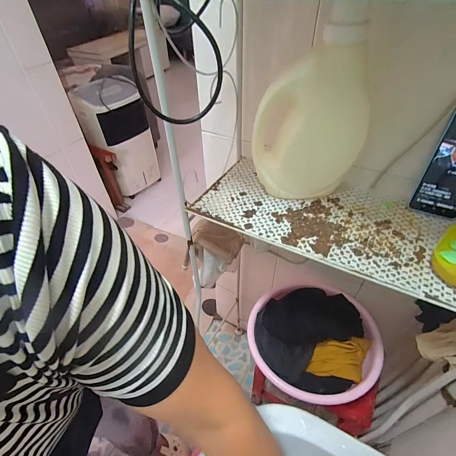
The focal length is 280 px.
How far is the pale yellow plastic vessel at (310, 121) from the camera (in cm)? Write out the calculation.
Endpoints: (328, 24), (328, 194)
Real size: about 29.3 cm
Apparent size = 194 - 24 = 170 px
Distance from the camera = focal length * real size / apparent size = 280 * 29.3 / 170 = 48.3 cm
